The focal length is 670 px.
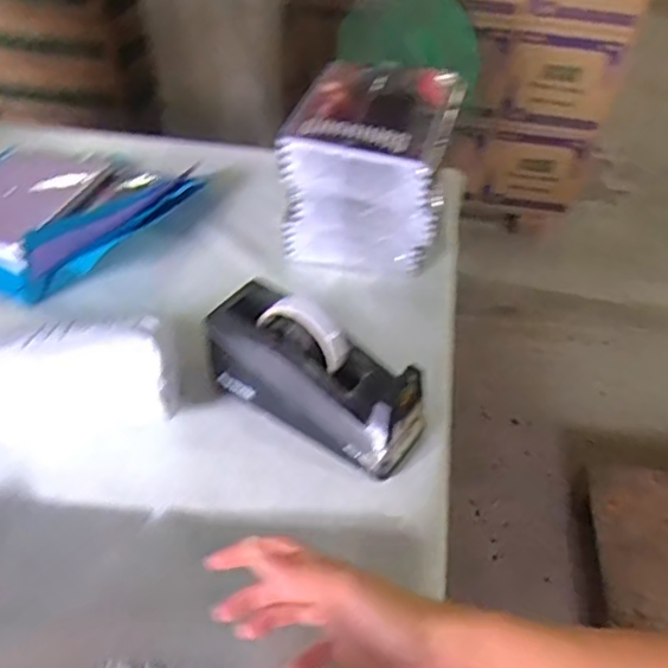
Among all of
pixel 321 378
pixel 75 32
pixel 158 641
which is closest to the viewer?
pixel 158 641

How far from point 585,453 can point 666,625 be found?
1.496 feet

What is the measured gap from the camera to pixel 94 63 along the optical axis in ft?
5.411

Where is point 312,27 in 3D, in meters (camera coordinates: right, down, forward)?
(-0.057, -0.790, 1.739)

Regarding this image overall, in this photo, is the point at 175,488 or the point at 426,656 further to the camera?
the point at 175,488

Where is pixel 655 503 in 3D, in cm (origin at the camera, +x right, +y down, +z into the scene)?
(64.1, 33.9, 134.5)

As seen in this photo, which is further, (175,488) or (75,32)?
(75,32)

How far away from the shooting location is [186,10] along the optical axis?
136.0cm

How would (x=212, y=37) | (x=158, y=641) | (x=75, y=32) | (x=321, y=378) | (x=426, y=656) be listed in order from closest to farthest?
(x=426, y=656), (x=158, y=641), (x=321, y=378), (x=212, y=37), (x=75, y=32)

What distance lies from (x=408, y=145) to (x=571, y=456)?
1151 mm

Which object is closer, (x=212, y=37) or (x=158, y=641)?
(x=158, y=641)

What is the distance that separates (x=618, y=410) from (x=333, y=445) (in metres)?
1.297

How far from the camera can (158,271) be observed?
0.805m

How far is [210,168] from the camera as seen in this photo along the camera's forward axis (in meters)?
0.905

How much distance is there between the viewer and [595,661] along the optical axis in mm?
336

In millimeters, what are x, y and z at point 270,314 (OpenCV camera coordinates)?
(-55, -17, 587)

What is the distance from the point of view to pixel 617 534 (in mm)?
1317

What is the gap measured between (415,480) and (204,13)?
1148mm

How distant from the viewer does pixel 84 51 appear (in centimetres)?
163.8

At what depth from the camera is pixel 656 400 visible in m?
1.737

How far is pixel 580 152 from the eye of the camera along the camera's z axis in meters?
2.017

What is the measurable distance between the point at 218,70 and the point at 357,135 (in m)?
0.885

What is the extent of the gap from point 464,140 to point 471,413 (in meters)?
0.771
